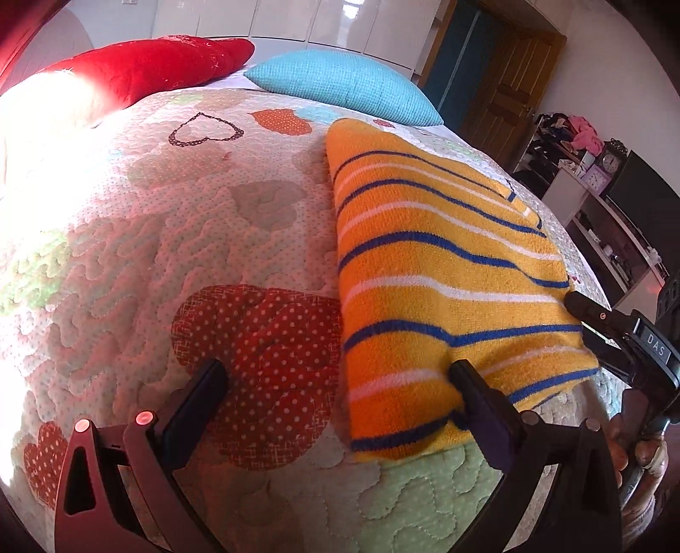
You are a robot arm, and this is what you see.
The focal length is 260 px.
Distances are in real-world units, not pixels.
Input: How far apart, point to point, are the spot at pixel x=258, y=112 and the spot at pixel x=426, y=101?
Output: approximately 380 mm
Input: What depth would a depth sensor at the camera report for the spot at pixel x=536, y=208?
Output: approximately 390 mm
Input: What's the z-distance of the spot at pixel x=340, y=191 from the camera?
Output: approximately 161 mm
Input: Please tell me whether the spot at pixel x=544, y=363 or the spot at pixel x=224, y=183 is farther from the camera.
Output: the spot at pixel x=224, y=183
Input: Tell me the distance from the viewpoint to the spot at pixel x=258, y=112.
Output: approximately 341 mm
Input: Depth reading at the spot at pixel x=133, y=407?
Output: approximately 78 mm
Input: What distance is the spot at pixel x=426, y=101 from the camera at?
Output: approximately 466 mm
